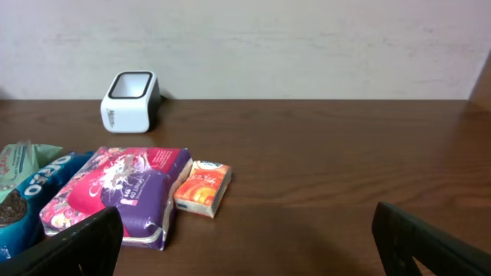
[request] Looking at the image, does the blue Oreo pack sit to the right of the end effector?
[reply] Nope
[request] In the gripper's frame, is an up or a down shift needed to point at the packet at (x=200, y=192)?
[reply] down
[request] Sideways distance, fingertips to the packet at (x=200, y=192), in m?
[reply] 0.051 left
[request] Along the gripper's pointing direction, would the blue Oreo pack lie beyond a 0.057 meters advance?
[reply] Yep
